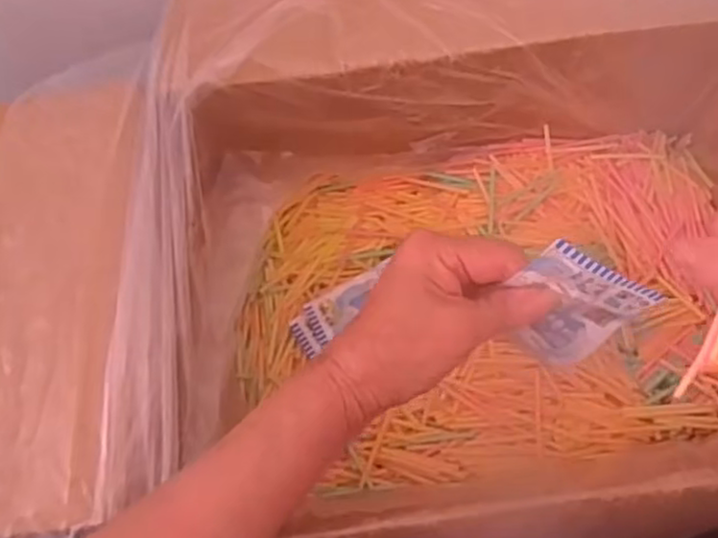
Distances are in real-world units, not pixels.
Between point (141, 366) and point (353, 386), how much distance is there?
11.9cm

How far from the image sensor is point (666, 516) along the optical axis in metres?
0.349

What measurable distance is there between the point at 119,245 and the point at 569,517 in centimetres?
27.4

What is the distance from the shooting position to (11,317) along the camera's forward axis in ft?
1.316

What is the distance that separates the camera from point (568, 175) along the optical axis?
565 mm

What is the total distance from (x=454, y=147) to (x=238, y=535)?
13.48 inches

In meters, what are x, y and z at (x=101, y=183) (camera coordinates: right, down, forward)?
(-0.139, -0.048, 0.403)

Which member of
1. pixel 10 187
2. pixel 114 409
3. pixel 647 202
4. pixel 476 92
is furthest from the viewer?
pixel 647 202

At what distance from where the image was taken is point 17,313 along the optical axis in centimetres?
40.1

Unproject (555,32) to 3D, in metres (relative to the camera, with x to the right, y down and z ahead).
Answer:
(0.120, -0.145, 0.408)

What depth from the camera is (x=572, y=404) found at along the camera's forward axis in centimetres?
50.8

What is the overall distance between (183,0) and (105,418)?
10.44 inches

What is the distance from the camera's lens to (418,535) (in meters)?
0.356

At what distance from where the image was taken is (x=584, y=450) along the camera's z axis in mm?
497

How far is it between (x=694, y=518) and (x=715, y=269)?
0.141 m

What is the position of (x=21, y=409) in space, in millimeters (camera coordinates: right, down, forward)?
(-168, 69, 385)

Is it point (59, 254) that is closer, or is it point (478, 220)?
point (59, 254)

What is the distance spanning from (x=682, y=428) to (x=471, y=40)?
30.3 centimetres

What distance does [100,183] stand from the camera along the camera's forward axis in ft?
1.325

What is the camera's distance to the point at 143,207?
0.402 m

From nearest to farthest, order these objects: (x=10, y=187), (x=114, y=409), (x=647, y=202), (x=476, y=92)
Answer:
1. (x=114, y=409)
2. (x=10, y=187)
3. (x=476, y=92)
4. (x=647, y=202)

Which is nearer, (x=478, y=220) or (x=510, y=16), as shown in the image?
(x=510, y=16)

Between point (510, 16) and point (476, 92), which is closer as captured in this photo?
point (510, 16)
